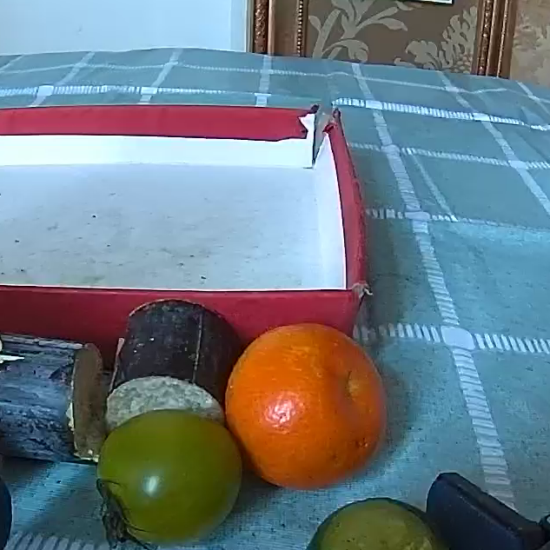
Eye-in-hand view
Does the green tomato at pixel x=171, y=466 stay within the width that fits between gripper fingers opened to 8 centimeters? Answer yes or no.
Yes

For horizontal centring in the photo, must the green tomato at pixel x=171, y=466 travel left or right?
right

